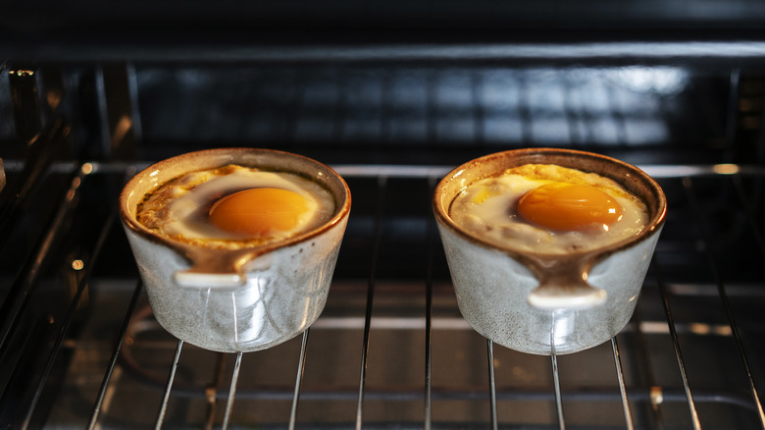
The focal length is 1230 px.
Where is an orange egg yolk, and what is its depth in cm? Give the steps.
Pixel: (569, 207)
Endpoints: (518, 203), (621, 211)
Apparent size = sqrt((621 - 518)**2 + (211 - 203)**2) = 103 px
Real size ~ 4.2 cm
Depth = focal length * real size / apparent size = 1230 * 4.2 / 103 = 50.2 cm
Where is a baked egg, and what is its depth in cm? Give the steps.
Pixel: (234, 206)
Endpoints: (138, 210), (332, 202)
Apparent size = sqrt((332 - 138)**2 + (210 - 202)**2) = 194 px
Real size ~ 8.0 cm
Depth = focal length * real size / apparent size = 1230 * 8.0 / 194 = 50.7 cm
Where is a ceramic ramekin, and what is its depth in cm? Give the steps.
Pixel: (235, 276)
Endpoints: (135, 260), (333, 264)
Apparent size = sqrt((333 - 135)**2 + (264 - 260)**2) = 198 px
Real size ~ 7.8 cm
Depth = focal length * real size / apparent size = 1230 * 7.8 / 198 = 48.5 cm
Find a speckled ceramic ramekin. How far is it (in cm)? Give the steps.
Pixel: (545, 280)
Endpoints: (449, 264), (649, 262)
Apparent size = sqrt((649 - 449)**2 + (264 - 262)**2) = 200 px
Real size ~ 7.8 cm
Depth = focal length * real size / apparent size = 1230 * 7.8 / 200 = 48.0 cm
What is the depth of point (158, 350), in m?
0.61
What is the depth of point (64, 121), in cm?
56.5
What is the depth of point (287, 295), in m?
0.49
